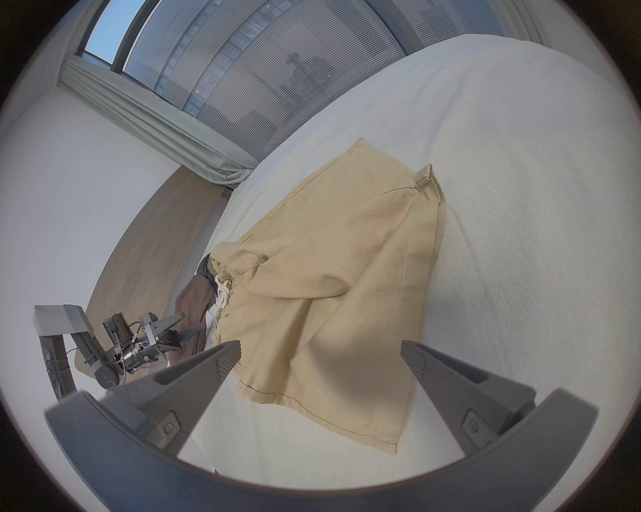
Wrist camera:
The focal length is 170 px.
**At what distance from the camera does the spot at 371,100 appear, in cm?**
38.5 cm

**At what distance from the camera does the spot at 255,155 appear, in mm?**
1187 mm

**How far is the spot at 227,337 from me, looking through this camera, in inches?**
11.8 in

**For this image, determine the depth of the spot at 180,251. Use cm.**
85.0 cm

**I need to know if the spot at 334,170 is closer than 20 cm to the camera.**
No

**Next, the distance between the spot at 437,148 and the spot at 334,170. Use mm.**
182 mm

